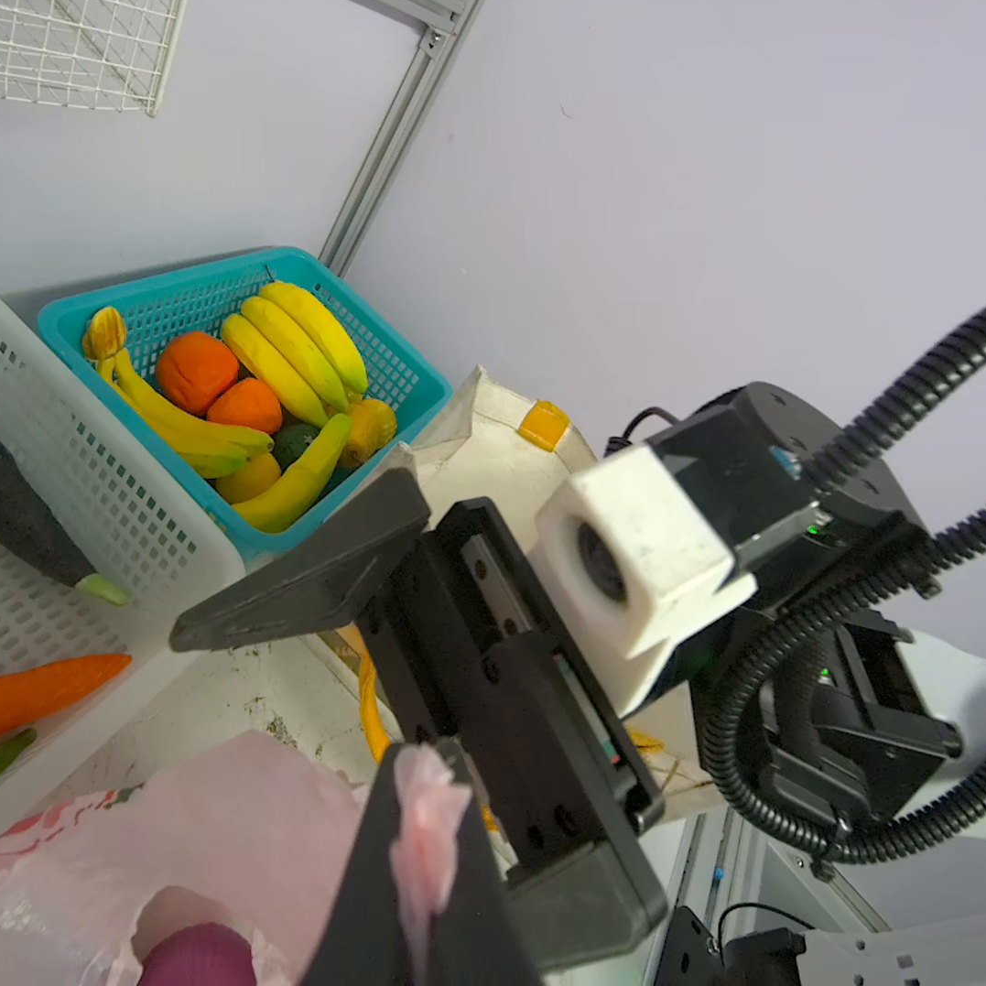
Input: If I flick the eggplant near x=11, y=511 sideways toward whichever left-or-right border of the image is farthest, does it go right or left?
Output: right
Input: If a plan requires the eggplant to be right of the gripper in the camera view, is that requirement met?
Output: no
